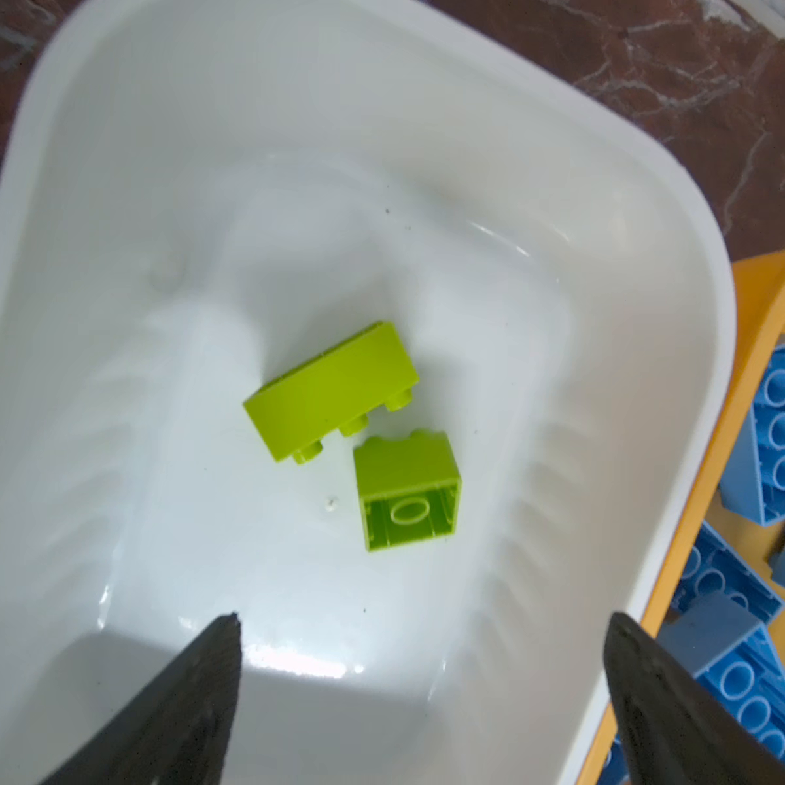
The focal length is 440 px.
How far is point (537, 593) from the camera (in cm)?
15.3
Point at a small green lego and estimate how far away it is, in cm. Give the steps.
Pixel: (408, 470)
Edge pixels: (359, 496), (460, 479)
Apparent size = √((460 - 359)² + (496 - 479)²) = 102 px
True size ≈ 3.2 cm
Distance = focal length × true size / apparent size = 440 × 3.2 / 102 = 13.8 cm
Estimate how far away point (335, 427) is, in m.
0.130
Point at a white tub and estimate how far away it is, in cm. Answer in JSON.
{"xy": [282, 173], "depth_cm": 14.1}
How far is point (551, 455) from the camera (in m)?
0.164
